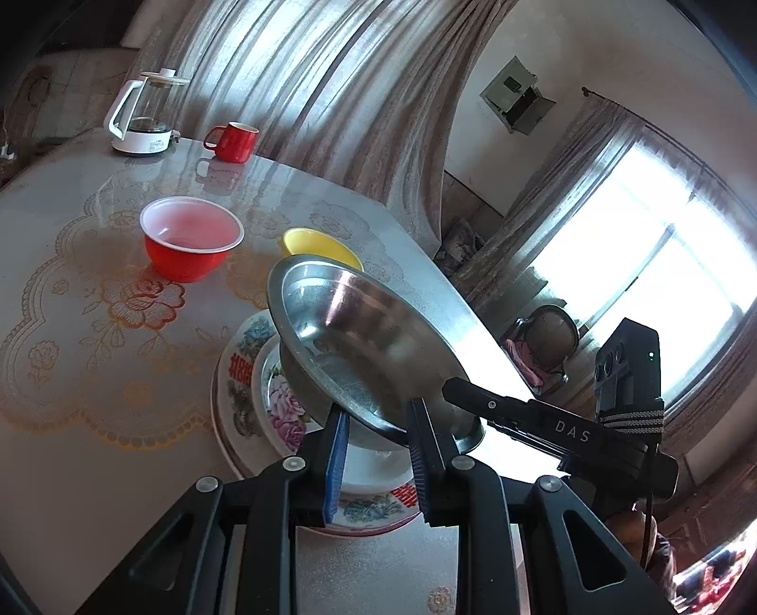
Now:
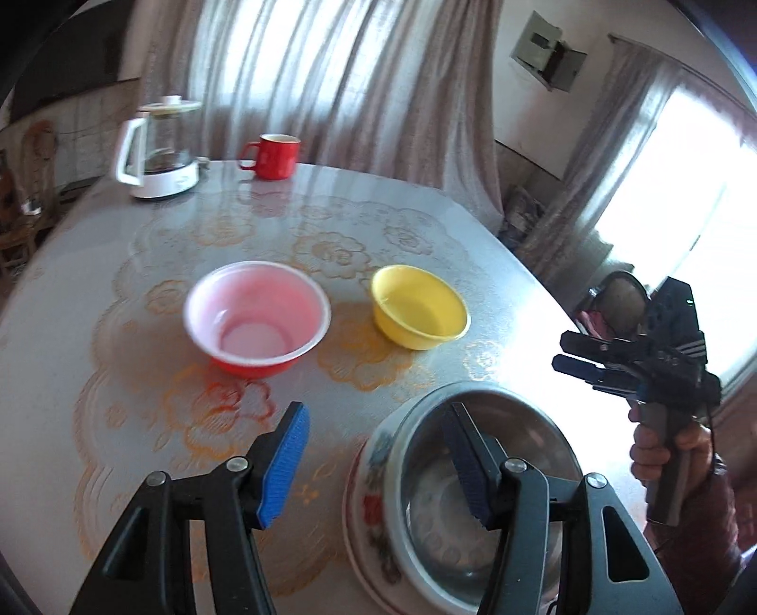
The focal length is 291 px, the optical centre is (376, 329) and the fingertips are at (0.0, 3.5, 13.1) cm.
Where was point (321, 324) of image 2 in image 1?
[235, 240]
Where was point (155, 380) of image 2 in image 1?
[99, 269]
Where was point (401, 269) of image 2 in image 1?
[312, 232]
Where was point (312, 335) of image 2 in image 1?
[226, 244]
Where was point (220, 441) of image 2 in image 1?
[135, 315]
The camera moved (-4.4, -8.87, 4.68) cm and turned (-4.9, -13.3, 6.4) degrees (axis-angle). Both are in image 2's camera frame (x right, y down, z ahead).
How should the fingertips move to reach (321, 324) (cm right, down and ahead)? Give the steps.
In image 1: (235, 240)
Lens distortion: too large to triangulate
Depth by eye ≈ 21.5 cm
Right of the camera = (x - centre x) × depth / focal length = (321 - 376) × 21.5 / 291 = -4.1 cm
Down from the camera = (y - centre y) × depth / focal length = (324 - 329) × 21.5 / 291 = -0.4 cm
From the fingertips = (right, down, depth) - fingertips = (-4.1, -0.4, 21.5) - (0.0, 3.5, 13.1) = (-4.1, -3.9, 8.4) cm
Between the fingers? no
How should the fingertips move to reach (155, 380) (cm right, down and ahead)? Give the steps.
In image 1: (99, 269)
Lens distortion: too large to triangulate
Depth by eye ≈ 18.2 cm
Right of the camera ≈ -17.7 cm
Down from the camera ≈ 4.0 cm
From the fingertips = (right, down, depth) - fingertips = (-17.7, 4.0, 18.2) - (0.0, 3.5, 13.1) = (-17.7, 0.5, 5.1) cm
Between the fingers? no
